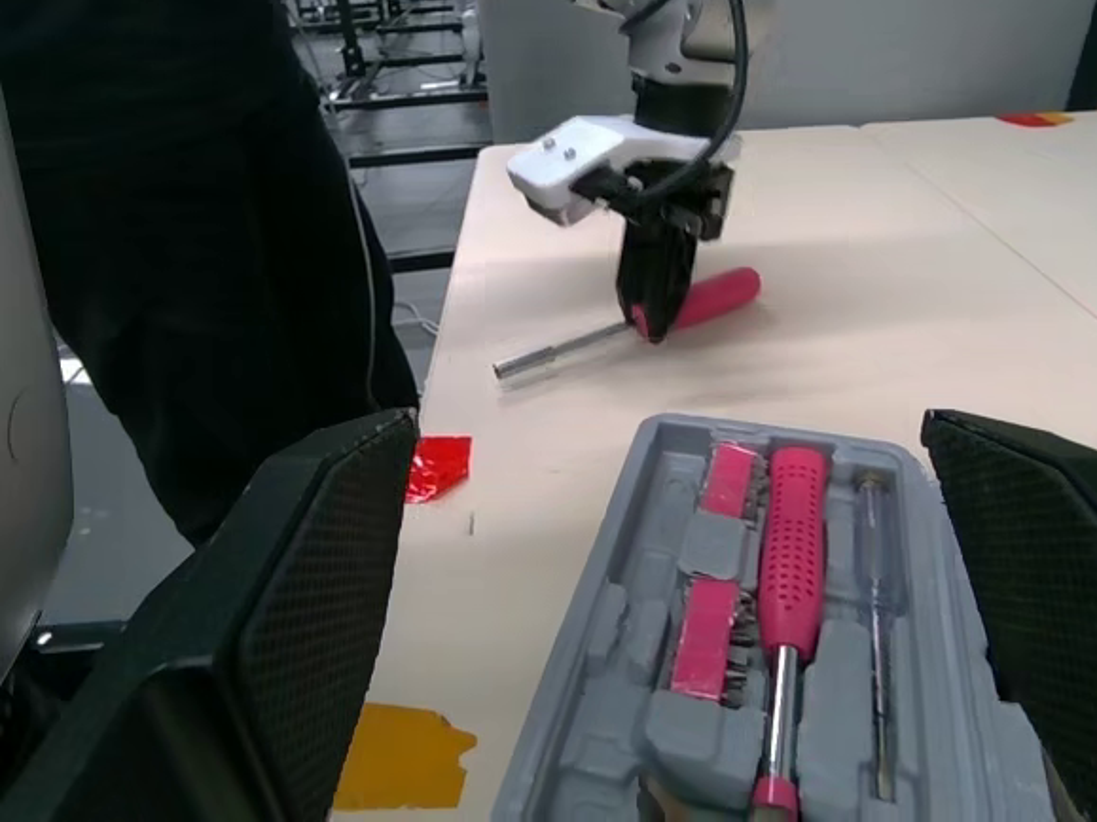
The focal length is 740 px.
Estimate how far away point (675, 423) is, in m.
0.33
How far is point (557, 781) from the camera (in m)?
0.21
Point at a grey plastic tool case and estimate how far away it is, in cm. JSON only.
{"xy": [609, 726], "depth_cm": 22.6}
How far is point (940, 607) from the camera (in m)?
0.24
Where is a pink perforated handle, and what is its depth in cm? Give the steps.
Pixel: (792, 548)
Opposite edges: (763, 552), (825, 556)
Apparent span = sqrt((825 - 763)**2 + (556 - 552)**2) = 62 px
Real span ~ 2.2 cm
Distance from the camera = focal length * real span / apparent span = 740 * 2.2 / 62 = 26.3 cm
